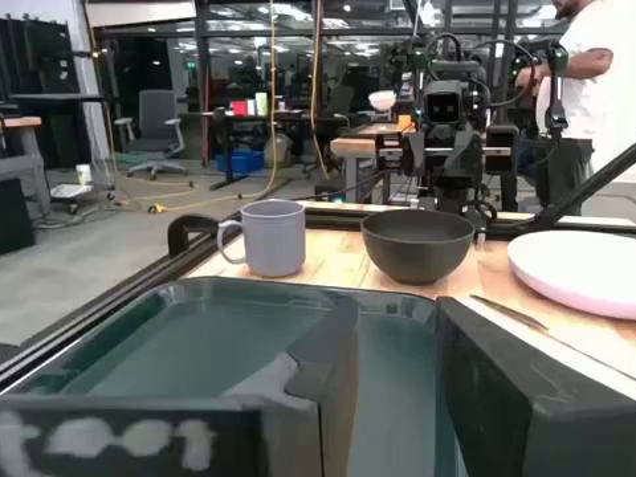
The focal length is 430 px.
Please compute the straight-line distance between the spot at 157,436 and the spot at 123,312.
Options: 48 centimetres | 95 centimetres
48 centimetres
Please compute the straight-line distance between the spot at 530,359 and the spot at 78,216.
Options: 474 centimetres | 806 centimetres
474 centimetres
Please compute the straight-line distance between the spot at 105,213 and the spot at 28,102.
Options: 157 centimetres | 79 centimetres | 40 centimetres
157 centimetres
closer to camera: the spot at 28,102 or the spot at 141,224?
Options: the spot at 141,224 | the spot at 28,102
the spot at 141,224
Which has more distance from the camera: the spot at 530,359 or the spot at 157,436?
Options: the spot at 530,359 | the spot at 157,436
the spot at 530,359
